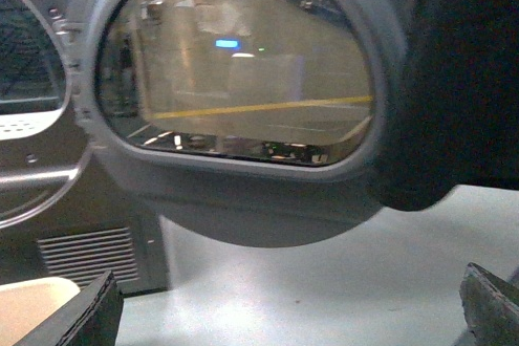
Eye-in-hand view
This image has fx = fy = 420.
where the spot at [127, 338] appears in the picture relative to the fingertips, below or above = below
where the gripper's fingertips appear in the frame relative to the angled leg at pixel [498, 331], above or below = above
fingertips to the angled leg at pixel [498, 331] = 4.7 cm
